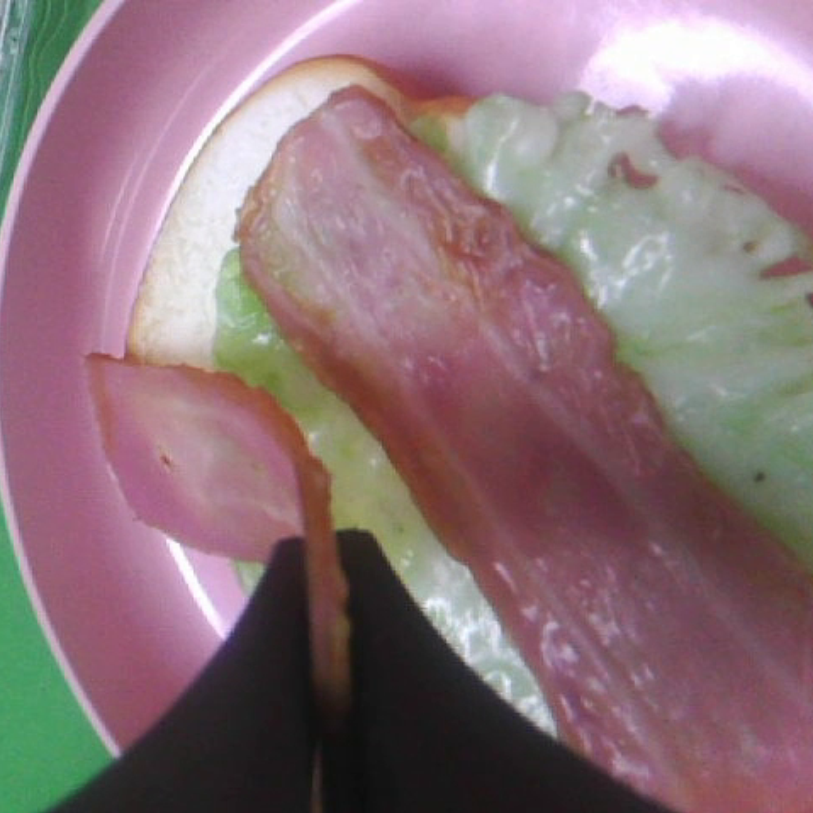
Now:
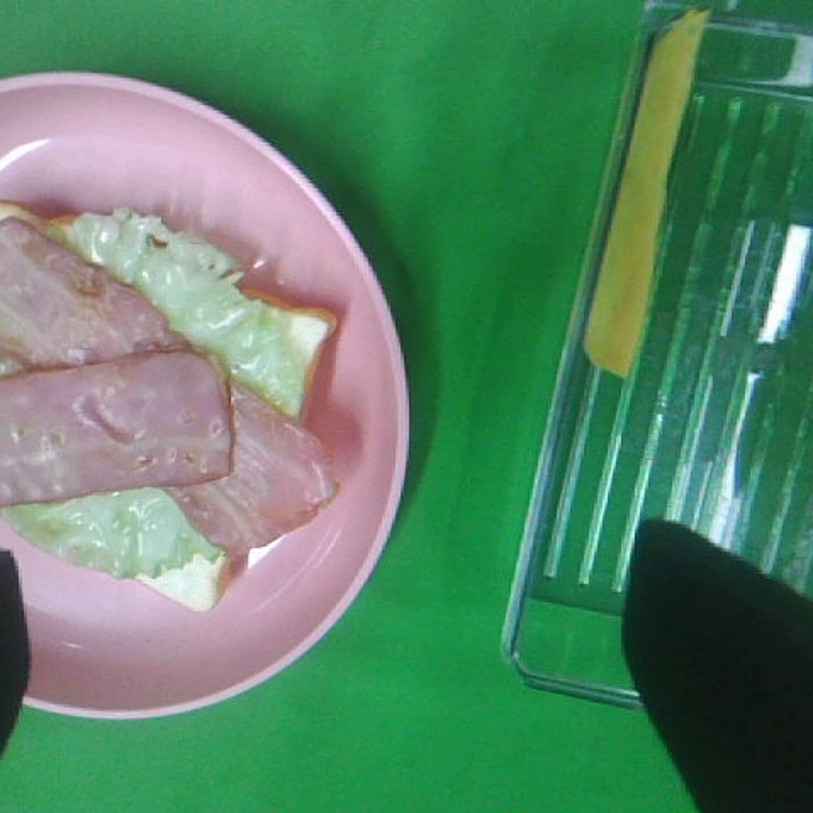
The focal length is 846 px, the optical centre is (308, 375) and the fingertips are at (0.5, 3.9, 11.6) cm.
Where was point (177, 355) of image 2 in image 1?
[607, 431]
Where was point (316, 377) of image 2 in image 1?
out of view
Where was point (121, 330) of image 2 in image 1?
[511, 337]
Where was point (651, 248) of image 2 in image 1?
out of view
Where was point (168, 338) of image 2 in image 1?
[609, 379]
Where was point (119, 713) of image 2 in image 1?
out of view
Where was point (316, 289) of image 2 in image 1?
out of view
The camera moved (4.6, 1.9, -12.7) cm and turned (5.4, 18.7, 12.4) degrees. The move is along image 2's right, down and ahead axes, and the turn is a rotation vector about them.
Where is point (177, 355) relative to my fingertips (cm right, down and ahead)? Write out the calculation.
In image 1: (607, 431)
Lens distortion: small
Without the rotation = (607, 431) rotated by (-5.4, -18.7, -12.4) degrees = (335, 473)
Shift in x = 335 - 177 = 158 px
Pixels from centre = 335 - 308 = 27 px
Depth = (focal length × move right - pixels from centre × move ahead) / shift = (846 × 4.6 - 27 × (-12.7)) / 158 = (3891.6 - (-342.9)) / 158 = 4234.5 / 158 = 26.8 cm
Right of the camera = (x - centre x) × depth / focal length = (177 - 308) × 26.8 / 846 = -4.1 cm
Down from the camera = (y - centre y) × depth / focal length = (355 - 375) × 26.8 / 846 = -0.6 cm
Offset = (right, down, depth) - fingertips = (-4.1, -0.6, 26.8) - (0.5, 3.9, 11.6) = (-4.6, -4.5, 15.2) cm
Between the fingers? no
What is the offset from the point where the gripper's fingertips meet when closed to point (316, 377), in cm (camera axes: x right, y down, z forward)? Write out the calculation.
In image 1: out of view, so can't triangulate
Depth by eye ≈ 28.4 cm
Right of the camera = (x - centre x) × depth / focal length = (316 - 308) × 28.4 / 846 = 0.3 cm
Down from the camera = (y - centre y) × depth / focal length = (377 - 375) × 28.4 / 846 = 0.1 cm
Offset = (right, down, depth) - fingertips = (0.3, 0.1, 28.4) - (0.5, 3.9, 11.6) = (-0.2, -3.8, 16.8) cm
Between the fingers? no
